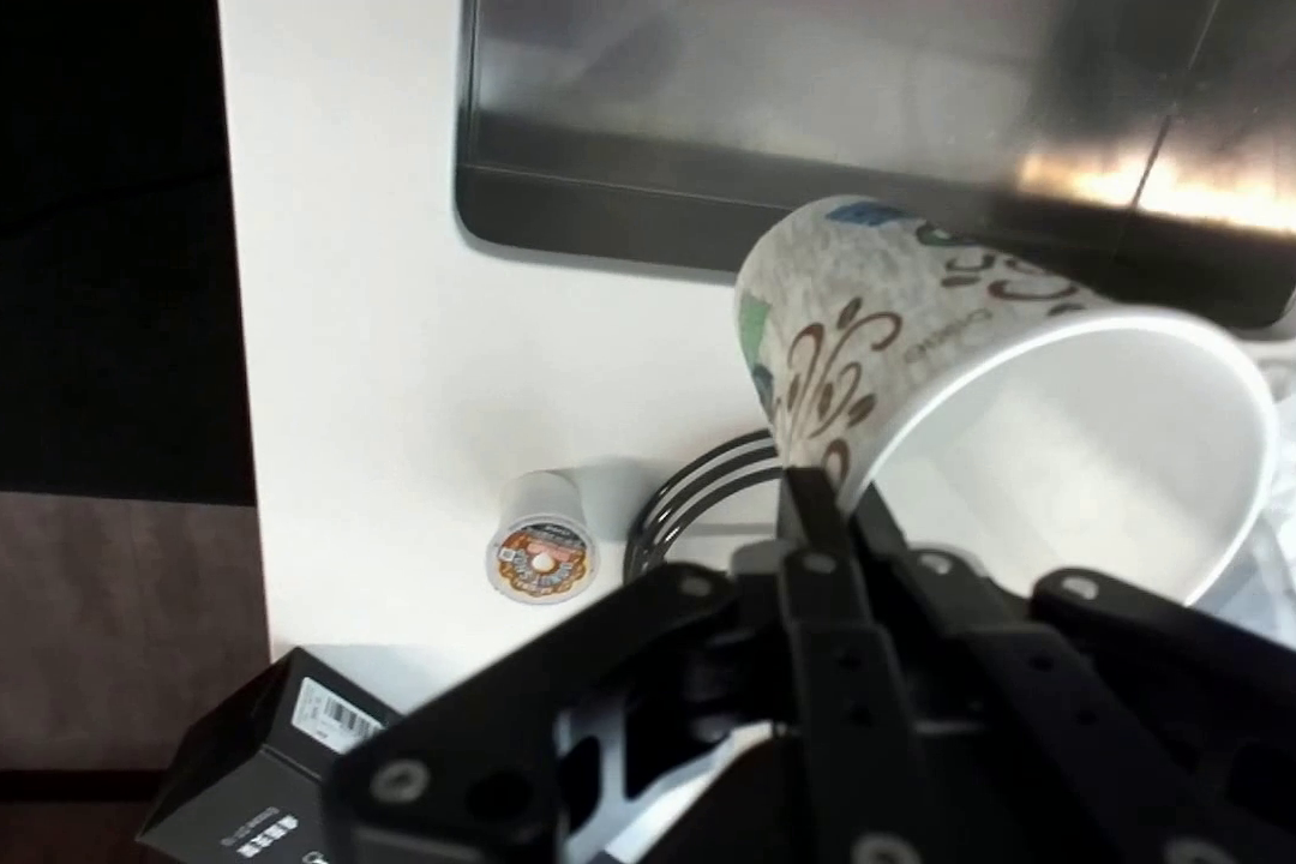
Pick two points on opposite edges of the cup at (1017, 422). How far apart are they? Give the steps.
Actual size ≈ 11.9 cm
Opposite edges: (737, 320), (1259, 510)
Size in the image = √((1259 − 737)² + (510 − 320)²) = 556 px
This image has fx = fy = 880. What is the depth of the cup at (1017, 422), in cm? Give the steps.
Distance = focal length × actual size ÷ size in the image = 880 × 11.9 ÷ 556 = 18.8 cm
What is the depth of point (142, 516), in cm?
138.1
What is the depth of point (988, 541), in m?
0.20
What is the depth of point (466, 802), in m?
0.08
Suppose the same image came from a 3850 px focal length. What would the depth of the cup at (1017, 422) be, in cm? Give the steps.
Distance = focal length × actual size ÷ size in the image = 3850 × 11.9 ÷ 556 = 82.4 cm
